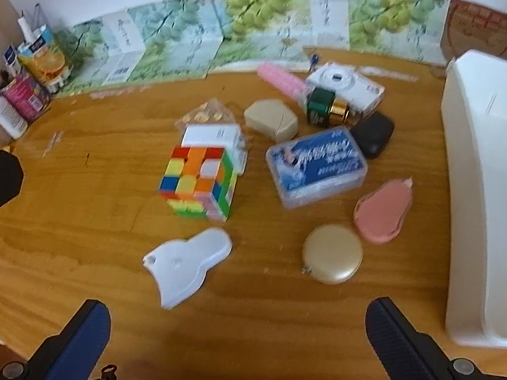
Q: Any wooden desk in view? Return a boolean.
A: True
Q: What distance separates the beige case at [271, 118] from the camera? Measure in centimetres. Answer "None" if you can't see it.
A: Depth: 33.8 cm.
